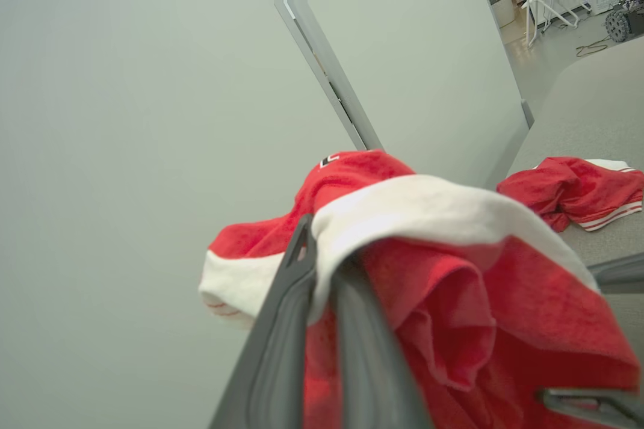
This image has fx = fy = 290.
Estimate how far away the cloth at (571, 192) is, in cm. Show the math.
Physical span ≈ 10.1 cm
Endpoints: (571, 157), (571, 220)
Apparent span = 220 − 157 = 63 px
Depth = focal length × physical span ÷ apparent span = 290 × 10.1 ÷ 63 = 46.5 cm
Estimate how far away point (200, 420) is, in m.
0.490
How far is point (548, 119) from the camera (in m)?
0.774
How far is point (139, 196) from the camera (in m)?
0.456
